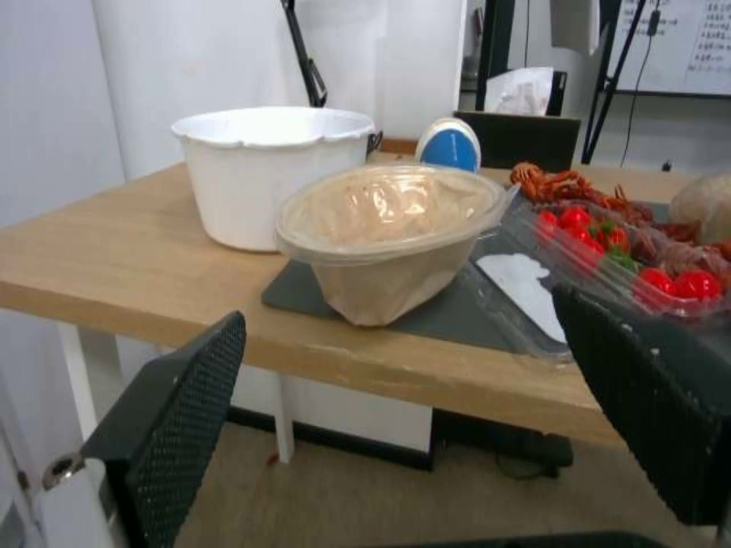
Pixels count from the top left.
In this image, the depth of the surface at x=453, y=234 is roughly 0.24 m.
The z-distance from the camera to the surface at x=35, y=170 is 0.80 m.
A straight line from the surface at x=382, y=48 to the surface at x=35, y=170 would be 0.79 m long.
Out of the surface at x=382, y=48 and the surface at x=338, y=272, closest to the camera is the surface at x=338, y=272.
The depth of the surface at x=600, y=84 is 2.21 m.
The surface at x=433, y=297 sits 0.32 m from the camera.
